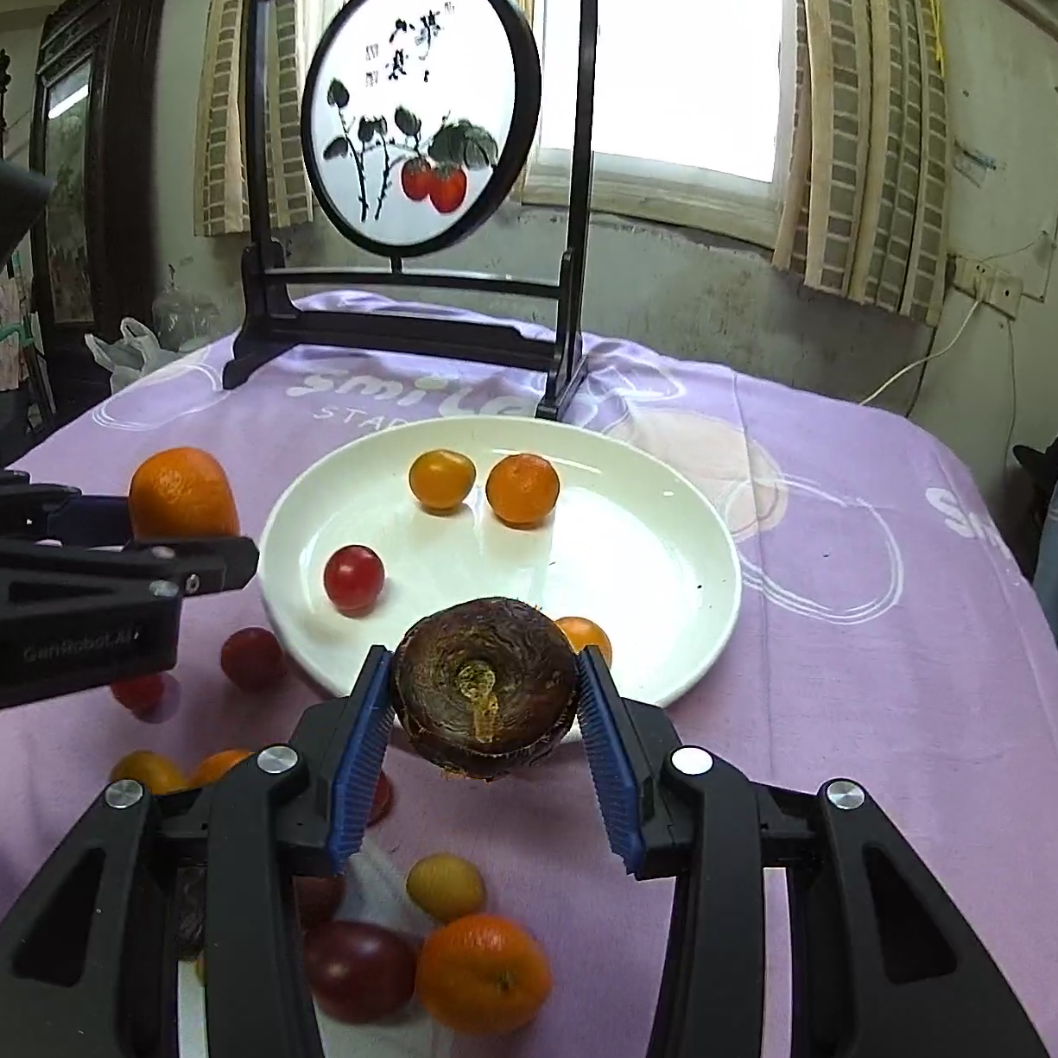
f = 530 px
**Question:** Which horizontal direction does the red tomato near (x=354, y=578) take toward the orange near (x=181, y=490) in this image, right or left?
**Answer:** left

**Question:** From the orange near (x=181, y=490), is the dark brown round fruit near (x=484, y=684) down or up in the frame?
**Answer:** down

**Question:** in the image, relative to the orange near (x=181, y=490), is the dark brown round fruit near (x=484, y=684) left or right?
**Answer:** right

